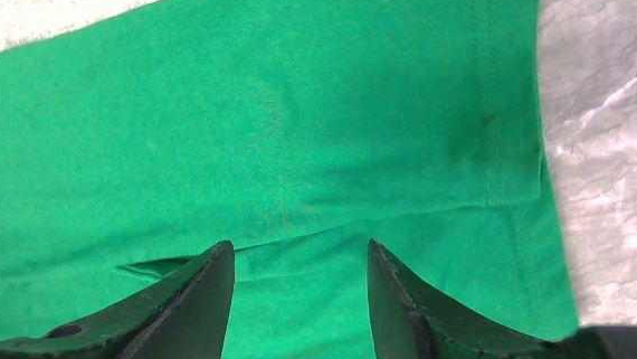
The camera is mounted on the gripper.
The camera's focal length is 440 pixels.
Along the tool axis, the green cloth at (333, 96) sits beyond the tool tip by 7 centimeters.
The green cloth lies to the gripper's right.
